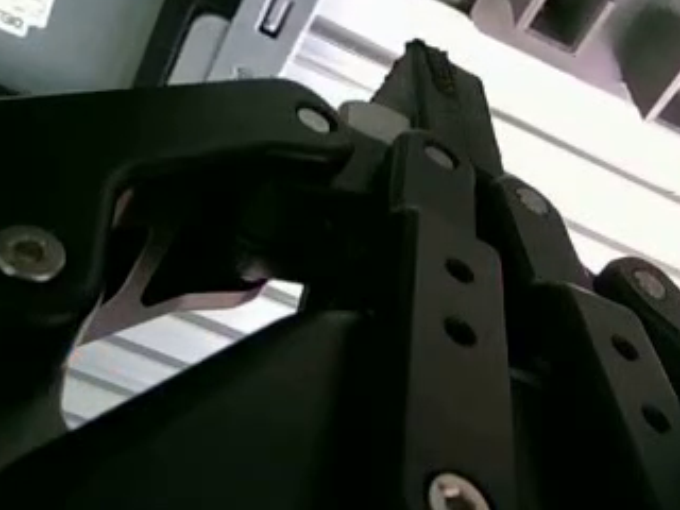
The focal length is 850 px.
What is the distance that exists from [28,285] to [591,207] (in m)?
0.39

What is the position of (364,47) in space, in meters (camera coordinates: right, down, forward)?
(0.011, -0.096, 0.382)

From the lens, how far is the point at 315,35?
1.246 ft

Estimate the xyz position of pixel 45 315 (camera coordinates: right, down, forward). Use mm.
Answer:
(-25, 5, 75)

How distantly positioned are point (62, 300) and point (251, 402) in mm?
19

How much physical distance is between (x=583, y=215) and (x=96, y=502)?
39.6cm

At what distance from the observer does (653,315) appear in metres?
0.12

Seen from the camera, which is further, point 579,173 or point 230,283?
point 579,173

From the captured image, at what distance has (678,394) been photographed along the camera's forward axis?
0.11 m

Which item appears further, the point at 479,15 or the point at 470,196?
the point at 479,15

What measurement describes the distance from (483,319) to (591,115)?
32.9 centimetres

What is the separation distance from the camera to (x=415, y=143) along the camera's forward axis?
122 millimetres

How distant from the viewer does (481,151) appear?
137mm

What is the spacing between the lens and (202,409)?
0.07 m

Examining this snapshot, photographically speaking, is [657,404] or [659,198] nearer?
[657,404]

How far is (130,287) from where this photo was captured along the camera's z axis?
0.341ft

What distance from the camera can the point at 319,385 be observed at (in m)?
0.08

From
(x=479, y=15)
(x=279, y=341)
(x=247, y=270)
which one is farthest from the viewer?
(x=479, y=15)

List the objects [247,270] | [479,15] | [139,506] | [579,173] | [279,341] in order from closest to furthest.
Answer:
[139,506], [279,341], [247,270], [479,15], [579,173]

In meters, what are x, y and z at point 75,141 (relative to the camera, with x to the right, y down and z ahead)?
(-0.029, -0.013, 0.093)

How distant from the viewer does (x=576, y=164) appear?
1.352ft

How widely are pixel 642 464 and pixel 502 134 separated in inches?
13.32

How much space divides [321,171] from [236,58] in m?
0.10
